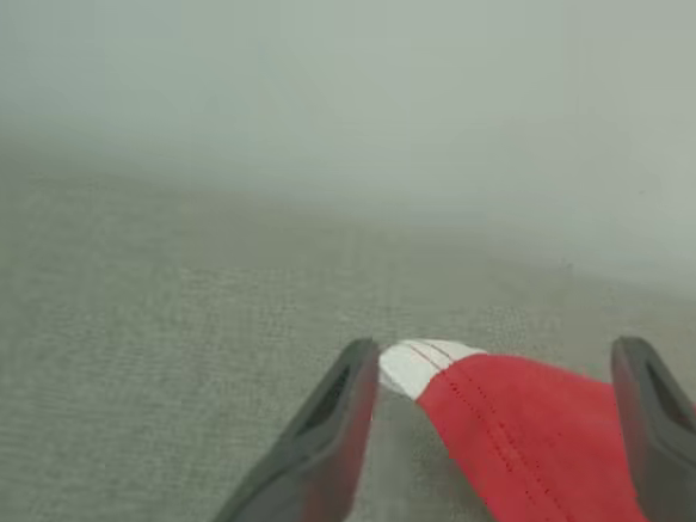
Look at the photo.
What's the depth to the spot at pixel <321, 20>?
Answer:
37.9 cm or so.
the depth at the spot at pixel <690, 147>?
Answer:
It's roughly 38.4 cm from the lens.
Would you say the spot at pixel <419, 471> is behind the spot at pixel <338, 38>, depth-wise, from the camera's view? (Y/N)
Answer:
N
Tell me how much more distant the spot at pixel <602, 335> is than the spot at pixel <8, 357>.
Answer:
That's about 7.7 cm.
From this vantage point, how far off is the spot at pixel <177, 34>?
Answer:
It's about 39.6 cm away.
